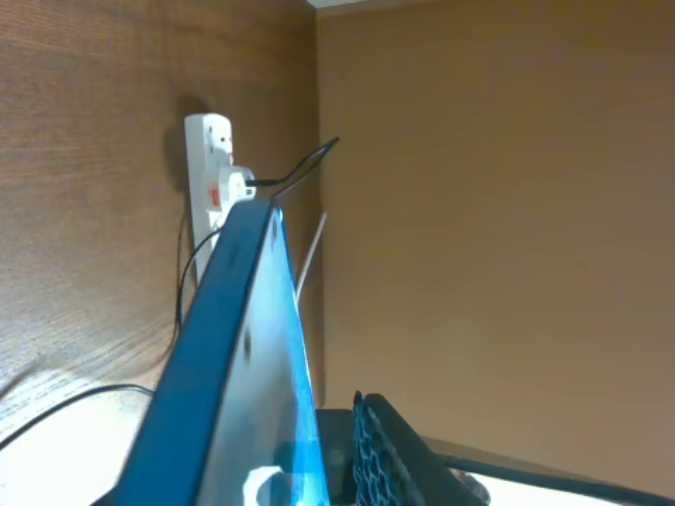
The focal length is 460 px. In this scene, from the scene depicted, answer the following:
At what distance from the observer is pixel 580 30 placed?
70.1cm

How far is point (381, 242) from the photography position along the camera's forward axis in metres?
0.88

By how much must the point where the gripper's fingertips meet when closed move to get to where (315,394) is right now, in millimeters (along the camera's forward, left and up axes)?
(855, 40, -261)

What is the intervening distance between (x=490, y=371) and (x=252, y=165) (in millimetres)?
578

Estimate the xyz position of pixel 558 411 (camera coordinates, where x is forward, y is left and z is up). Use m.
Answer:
(0.840, -0.395, -0.284)

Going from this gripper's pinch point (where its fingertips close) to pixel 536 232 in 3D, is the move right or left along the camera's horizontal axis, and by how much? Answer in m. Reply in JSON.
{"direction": "right", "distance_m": 0.336}

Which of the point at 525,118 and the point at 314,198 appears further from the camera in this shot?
the point at 314,198

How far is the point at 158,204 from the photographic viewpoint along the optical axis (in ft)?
1.49

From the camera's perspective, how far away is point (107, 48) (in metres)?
0.38

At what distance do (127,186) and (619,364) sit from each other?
2.618ft

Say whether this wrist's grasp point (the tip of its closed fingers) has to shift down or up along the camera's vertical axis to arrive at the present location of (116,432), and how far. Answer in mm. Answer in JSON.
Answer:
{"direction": "down", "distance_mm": 136}

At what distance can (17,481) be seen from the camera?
1.062 ft

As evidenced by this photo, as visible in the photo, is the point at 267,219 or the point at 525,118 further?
the point at 525,118

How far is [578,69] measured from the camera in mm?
713

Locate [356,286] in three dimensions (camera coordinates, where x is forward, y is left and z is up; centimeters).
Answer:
(92.2, -3.6, -6.6)

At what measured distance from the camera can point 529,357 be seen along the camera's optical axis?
2.737 ft

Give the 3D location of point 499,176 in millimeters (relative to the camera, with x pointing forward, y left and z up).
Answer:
(782, -270, 128)

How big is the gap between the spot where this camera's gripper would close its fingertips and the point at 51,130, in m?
0.34

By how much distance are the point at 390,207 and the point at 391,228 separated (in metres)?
0.04

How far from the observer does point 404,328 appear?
90.7cm

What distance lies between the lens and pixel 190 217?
19.98 inches

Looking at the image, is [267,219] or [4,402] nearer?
[267,219]

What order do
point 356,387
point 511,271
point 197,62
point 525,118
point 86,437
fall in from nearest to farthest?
point 86,437 < point 197,62 < point 525,118 < point 511,271 < point 356,387

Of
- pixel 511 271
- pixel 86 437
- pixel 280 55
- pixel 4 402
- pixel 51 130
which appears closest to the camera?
pixel 4 402

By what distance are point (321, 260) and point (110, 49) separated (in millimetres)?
599

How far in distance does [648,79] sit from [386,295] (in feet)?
1.76

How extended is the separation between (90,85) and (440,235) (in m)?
0.62
